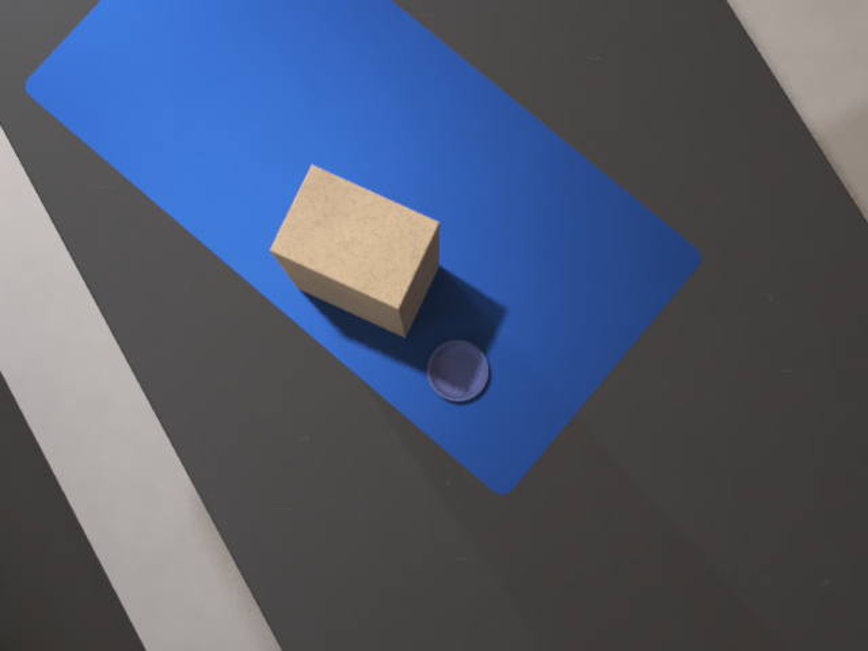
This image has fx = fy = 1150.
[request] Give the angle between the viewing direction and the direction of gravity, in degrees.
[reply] 8
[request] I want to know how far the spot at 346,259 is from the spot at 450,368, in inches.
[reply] 7
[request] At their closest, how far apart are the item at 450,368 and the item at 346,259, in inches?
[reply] 1
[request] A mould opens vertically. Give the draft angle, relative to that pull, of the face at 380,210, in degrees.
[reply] 90
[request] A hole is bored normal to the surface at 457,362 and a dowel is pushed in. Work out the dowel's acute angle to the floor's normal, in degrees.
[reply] 0
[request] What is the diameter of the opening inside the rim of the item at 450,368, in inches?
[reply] 2
